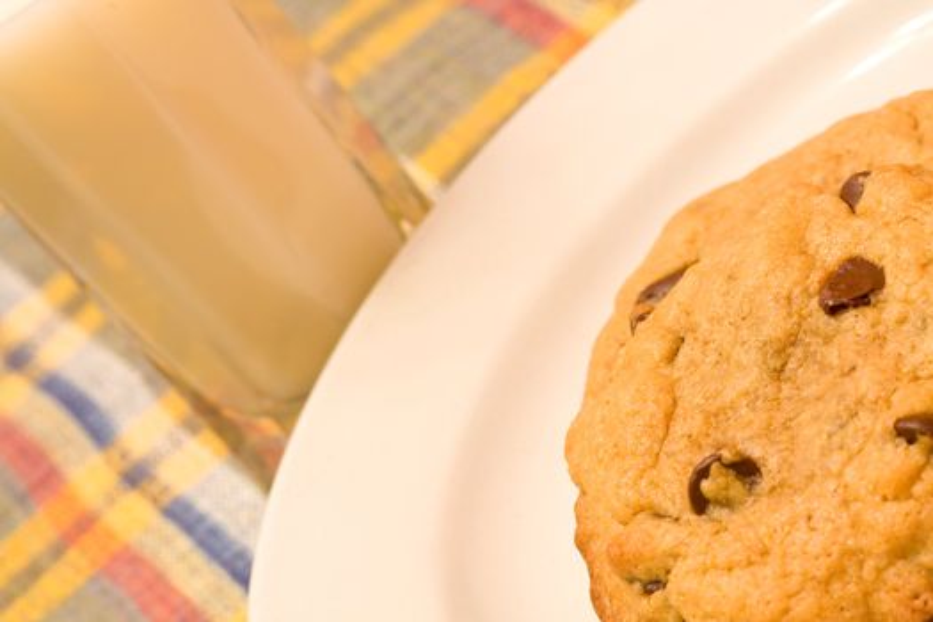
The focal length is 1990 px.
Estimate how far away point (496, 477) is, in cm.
32.1
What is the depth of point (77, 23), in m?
0.32
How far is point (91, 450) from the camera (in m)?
0.40
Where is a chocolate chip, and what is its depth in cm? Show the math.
Position in the image: (704, 471)
Edges: (686, 493), (756, 462)
Span in pixels = sqrt((756 - 686)**2 + (493 - 462)**2) = 77 px
Actual span ~ 1.0 cm
Depth = focal length * actual span / span in pixels = 1990 * 1.0 / 77 = 25.8 cm
